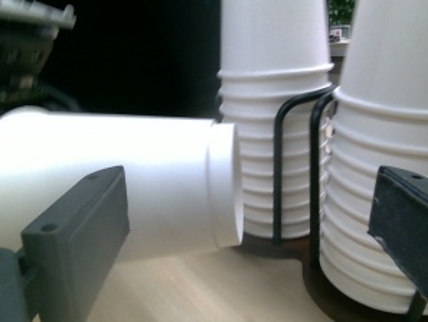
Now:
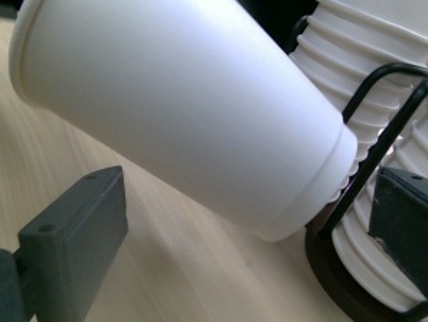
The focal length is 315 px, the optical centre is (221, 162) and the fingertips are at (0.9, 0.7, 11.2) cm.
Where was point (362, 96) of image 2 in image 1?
[280, 132]
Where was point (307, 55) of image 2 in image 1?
[231, 120]
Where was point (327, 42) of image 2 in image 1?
[239, 105]
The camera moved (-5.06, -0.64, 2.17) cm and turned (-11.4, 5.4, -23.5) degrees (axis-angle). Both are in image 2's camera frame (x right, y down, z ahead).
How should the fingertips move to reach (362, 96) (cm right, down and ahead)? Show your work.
Same point in image 1: (280, 132)
Lens distortion: small
Corrected for the turn = (280, 132) rotated by (11.4, -5.4, 23.5) degrees = (272, 90)
Disparity in x = 272 - 362 = -90 px
Pixels from centre = 272 - 221 = 51 px
Depth = (focal length · move right - pixels from centre · move ahead) / disparity = (315 · (-5.06) - 51 · 2.17) / (-90) = (-1593.9 - 110.67) / (-90) = -1704.57 / (-90) = 18.9 cm
Right of the camera = (x - centre x) · depth / focal length = (362 - 221) · 18.9 / 315 = 8.5 cm
Down from the camera = (y - centre y) · depth / focal length = (96 - 162) · 18.9 / 315 = -4.0 cm
From the fingertips = (right, down, depth) - fingertips = (8.5, -4.0, 18.9) - (0.9, 0.7, 11.2) = (7.6, -4.7, 7.7) cm
Would closing now pinch that exact spot? no
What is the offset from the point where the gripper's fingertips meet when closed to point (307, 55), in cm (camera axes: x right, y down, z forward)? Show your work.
Same point in image 1: (231, 120)
Lens distortion: small
Corrected for the turn = (231, 120) rotated by (11.4, -5.4, 23.5) degrees = (232, 57)
Disparity in x = 232 - 307 = -75 px
Pixels from centre = 232 - 221 = 11 px
Depth = (focal length · move right - pixels from centre · move ahead) / disparity = (315 · (-5.06) - 11 · 2.17) / (-75) = (-1593.9 - 23.87) / (-75) = -1617.77 / (-75) = 21.6 cm
Right of the camera = (x - centre x) · depth / focal length = (307 - 221) · 21.6 / 315 = 5.9 cm
Down from the camera = (y - centre y) · depth / focal length = (55 - 162) · 21.6 / 315 = -7.3 cm
From the fingertips = (right, down, depth) - fingertips = (5.9, -7.3, 21.6) - (0.9, 0.7, 11.2) = (5.0, -8.0, 10.4) cm
Would closing now pinch that exact spot? no
